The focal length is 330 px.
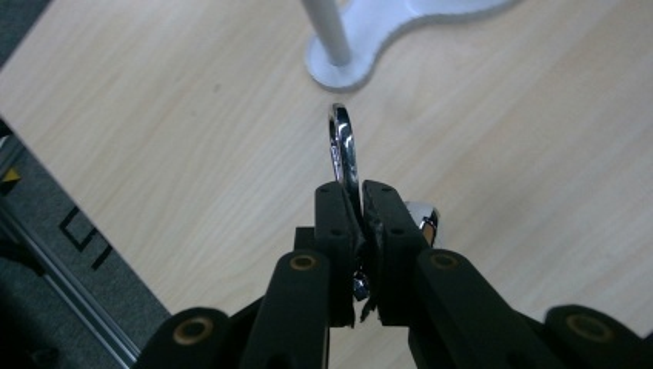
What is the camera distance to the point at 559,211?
25.9cm

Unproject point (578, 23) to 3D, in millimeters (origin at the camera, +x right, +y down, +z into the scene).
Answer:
(198, -125, 258)

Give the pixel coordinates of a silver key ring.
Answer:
(344, 149)

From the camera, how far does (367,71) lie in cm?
27.4

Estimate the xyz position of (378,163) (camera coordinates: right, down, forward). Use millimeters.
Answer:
(45, -17, 285)

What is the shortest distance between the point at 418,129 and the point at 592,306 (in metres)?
0.19

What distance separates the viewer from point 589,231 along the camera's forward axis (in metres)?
0.26

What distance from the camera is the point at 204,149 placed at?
1.015ft

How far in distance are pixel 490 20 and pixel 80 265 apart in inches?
45.02

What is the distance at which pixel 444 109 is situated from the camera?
0.905 feet

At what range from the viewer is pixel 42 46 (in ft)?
1.12

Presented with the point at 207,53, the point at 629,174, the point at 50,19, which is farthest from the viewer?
the point at 50,19

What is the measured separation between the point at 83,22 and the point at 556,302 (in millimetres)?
502

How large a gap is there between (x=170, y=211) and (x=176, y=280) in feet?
0.21

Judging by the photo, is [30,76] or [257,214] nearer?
[257,214]

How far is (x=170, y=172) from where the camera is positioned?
12.38 inches

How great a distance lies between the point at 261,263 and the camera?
299mm

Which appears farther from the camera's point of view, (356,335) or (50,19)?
(50,19)
